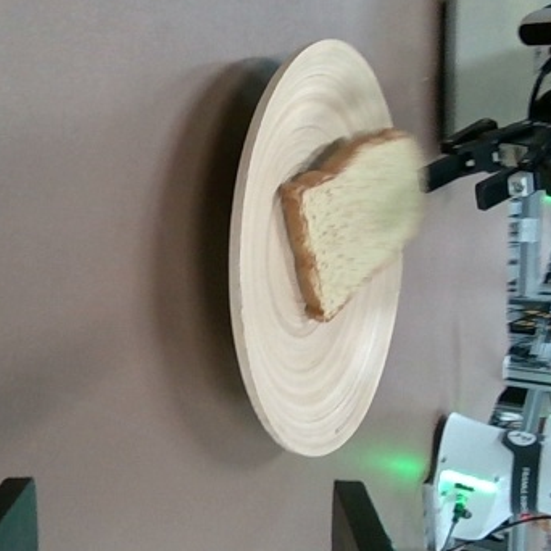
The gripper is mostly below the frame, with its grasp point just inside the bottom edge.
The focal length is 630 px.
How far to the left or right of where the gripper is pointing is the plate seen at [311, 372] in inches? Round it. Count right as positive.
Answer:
3
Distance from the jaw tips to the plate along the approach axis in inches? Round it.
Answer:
13
